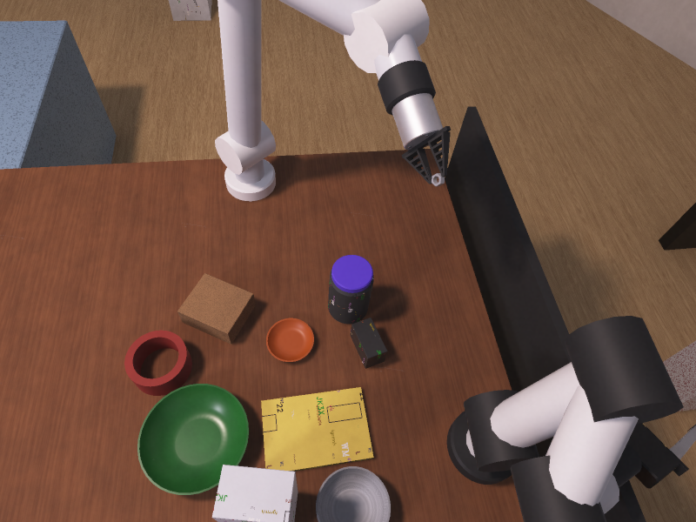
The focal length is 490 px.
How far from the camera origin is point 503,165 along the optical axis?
92.89 inches

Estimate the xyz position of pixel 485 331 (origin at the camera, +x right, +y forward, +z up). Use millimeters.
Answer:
(269, 969, -138)

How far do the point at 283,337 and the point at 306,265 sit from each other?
0.171m

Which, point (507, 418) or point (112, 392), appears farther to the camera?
point (112, 392)

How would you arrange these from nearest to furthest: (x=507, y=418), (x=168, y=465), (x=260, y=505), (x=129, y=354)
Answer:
(x=260, y=505), (x=507, y=418), (x=168, y=465), (x=129, y=354)

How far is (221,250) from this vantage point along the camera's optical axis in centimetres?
103.5

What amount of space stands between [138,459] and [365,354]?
39.9 cm

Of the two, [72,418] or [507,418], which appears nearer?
[507,418]

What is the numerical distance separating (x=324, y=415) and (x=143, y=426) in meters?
0.294

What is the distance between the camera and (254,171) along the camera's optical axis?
3.513 feet

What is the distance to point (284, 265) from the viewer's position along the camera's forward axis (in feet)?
3.360

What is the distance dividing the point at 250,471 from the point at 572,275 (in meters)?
1.753

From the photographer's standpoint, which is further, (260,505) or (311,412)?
(311,412)

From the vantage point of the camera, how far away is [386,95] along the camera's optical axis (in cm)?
69.2

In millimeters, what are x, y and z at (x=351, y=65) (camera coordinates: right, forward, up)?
(17, 2717, 1076)

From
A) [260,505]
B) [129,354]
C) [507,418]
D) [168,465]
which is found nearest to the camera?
[260,505]

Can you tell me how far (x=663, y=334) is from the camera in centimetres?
190.4

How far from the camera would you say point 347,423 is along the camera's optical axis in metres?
0.844

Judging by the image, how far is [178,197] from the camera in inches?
43.55

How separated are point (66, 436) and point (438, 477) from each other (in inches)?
24.27

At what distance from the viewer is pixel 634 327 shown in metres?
0.553

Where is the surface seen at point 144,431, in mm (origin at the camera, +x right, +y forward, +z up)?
(-327, 794, -274)

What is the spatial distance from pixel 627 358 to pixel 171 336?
0.701 m
